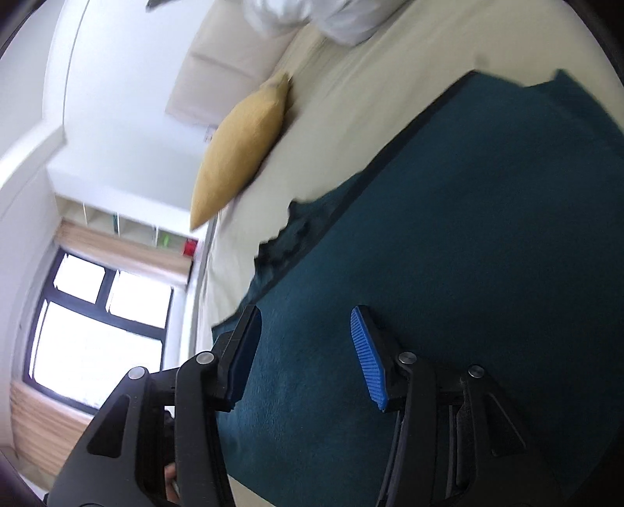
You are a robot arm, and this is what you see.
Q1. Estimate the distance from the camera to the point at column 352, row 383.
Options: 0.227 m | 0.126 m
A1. 0.126 m

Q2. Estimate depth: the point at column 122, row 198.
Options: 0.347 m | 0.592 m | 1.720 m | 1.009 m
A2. 1.720 m

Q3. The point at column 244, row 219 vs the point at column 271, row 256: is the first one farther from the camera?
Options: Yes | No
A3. Yes

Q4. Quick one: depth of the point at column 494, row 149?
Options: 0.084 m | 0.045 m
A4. 0.084 m

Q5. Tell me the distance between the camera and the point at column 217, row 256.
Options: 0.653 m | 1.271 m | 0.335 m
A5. 0.653 m

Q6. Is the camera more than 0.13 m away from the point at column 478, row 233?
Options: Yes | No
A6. No

